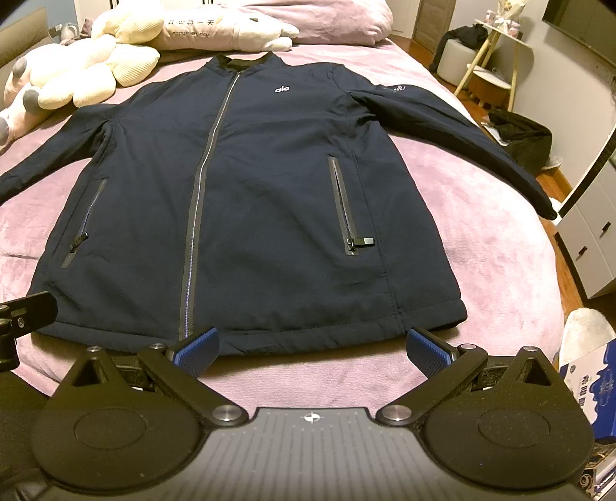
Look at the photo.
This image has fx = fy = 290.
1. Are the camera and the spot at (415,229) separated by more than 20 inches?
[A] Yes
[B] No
B
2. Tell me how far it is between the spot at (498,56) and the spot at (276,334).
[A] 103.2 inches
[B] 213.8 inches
A
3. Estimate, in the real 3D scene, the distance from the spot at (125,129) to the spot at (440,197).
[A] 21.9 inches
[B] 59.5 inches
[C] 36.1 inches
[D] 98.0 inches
A
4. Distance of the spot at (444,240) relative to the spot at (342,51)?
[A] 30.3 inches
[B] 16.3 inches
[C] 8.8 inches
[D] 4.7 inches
A
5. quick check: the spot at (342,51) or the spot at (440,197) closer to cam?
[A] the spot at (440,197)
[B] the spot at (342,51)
A
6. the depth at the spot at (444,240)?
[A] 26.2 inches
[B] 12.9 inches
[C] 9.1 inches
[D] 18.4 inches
B
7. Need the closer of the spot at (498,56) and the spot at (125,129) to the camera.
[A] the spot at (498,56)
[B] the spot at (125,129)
B
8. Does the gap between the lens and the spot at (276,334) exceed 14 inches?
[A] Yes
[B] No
B
